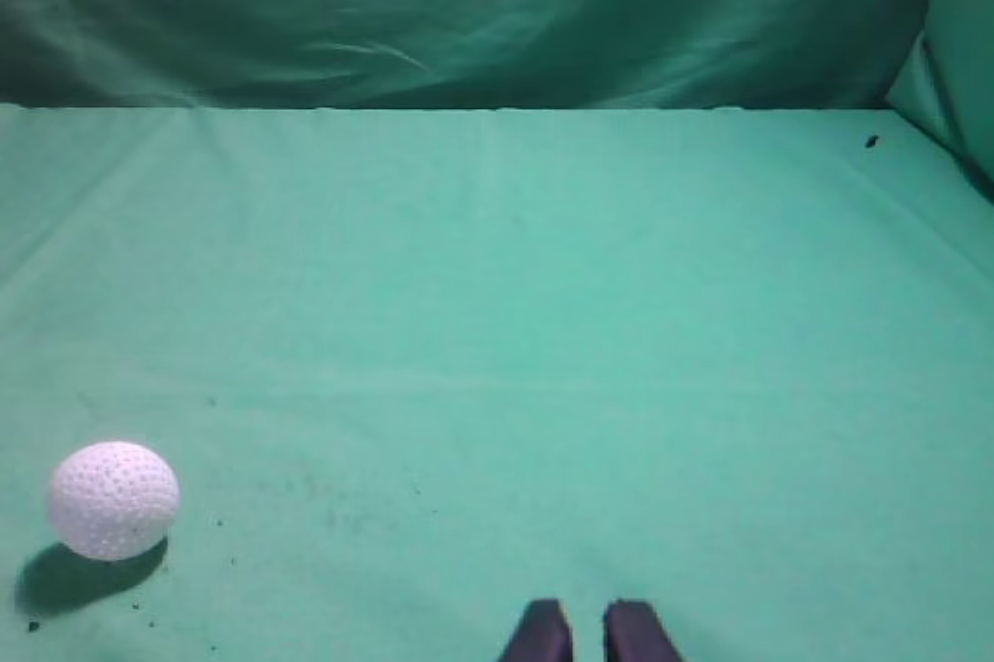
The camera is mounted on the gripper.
Does the end effector have to travel left to line up with the ball near x=112, y=498? Return a boolean.
=> True
How far forward along the gripper's axis does the ball near x=112, y=498 sit relative to the gripper's fingertips?
=> Roughly 155 millimetres ahead of the tips.
